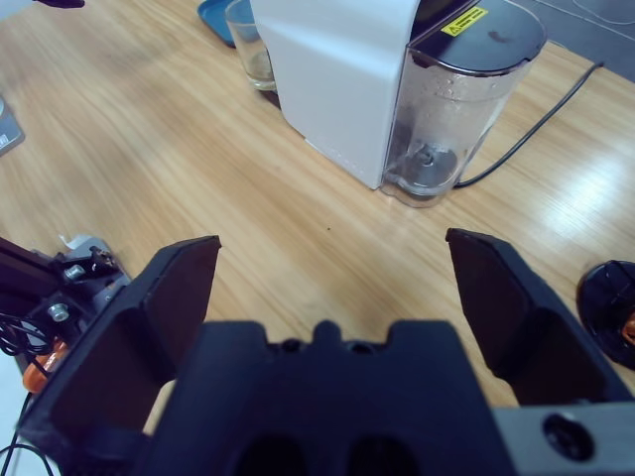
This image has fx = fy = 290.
1. What is the distance between the camera and the point at (177, 230), in centimeters?
Approximately 34.7cm.
2. From the camera's point of view, which is nearer: the point at (450, 40) or the machine at (332, 74)?
Should be the point at (450, 40).
3. Using depth, how far is the machine at (332, 74) from the point at (570, 226), in centimeters?
It comes to 30.2cm.
4. Find the depth of the point at (570, 226). Measure in centimeters.
The camera is 32.4cm from the point at (570, 226).
